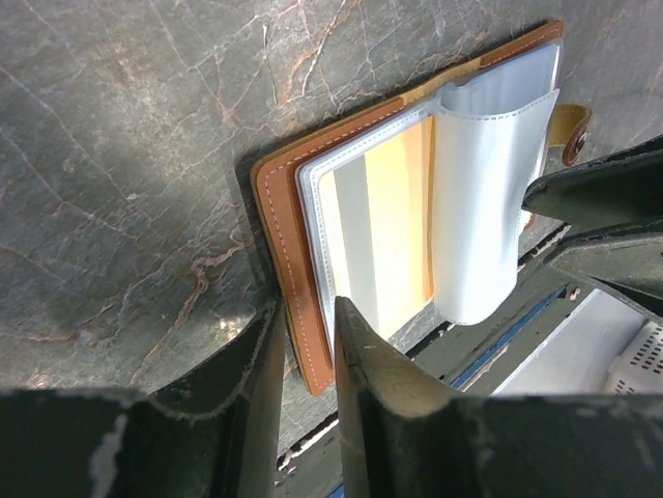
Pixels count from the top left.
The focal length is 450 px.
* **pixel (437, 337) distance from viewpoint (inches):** 10
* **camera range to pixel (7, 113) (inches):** 3
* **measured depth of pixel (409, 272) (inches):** 7
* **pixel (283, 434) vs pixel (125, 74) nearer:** pixel (125, 74)
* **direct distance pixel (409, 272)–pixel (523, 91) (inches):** 3
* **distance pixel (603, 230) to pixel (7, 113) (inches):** 7
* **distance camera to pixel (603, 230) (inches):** 6
